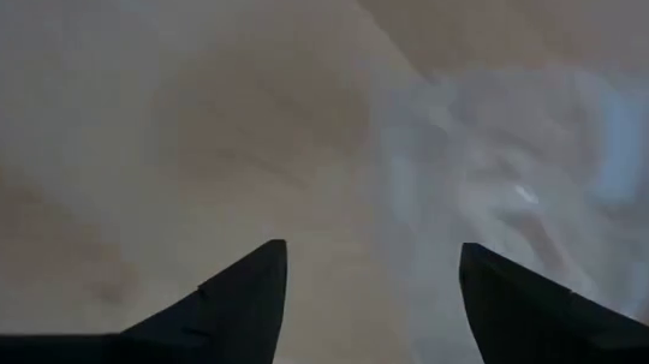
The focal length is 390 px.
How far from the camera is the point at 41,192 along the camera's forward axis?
146 mm

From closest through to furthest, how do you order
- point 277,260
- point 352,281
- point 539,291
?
point 539,291
point 277,260
point 352,281

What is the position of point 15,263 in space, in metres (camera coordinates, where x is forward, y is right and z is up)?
(0.154, -0.122, -0.032)

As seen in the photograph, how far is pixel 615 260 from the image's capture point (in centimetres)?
18.6

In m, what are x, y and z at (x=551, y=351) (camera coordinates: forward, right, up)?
(0.064, 0.039, -0.029)

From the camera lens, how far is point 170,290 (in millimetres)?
165

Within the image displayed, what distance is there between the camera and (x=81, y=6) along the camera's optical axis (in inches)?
5.07

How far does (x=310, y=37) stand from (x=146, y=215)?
92 millimetres

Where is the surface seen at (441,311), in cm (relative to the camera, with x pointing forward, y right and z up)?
(18.4, 5.6, -6.2)

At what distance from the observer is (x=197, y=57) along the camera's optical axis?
13.7 cm

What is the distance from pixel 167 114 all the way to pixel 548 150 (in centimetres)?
15.4

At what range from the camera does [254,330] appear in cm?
7.6

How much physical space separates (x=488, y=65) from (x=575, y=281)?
0.119 m

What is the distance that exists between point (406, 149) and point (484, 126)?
1.31 inches

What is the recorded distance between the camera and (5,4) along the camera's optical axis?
0.415 feet

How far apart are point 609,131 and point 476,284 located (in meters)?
0.122

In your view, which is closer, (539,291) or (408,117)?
(539,291)

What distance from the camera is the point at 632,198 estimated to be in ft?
0.575

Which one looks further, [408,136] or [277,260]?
[408,136]

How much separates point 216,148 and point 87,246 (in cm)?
6.6

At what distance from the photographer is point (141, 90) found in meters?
0.139

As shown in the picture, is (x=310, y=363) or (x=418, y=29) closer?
(x=418, y=29)

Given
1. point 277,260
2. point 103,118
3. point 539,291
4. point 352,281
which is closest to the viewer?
point 539,291
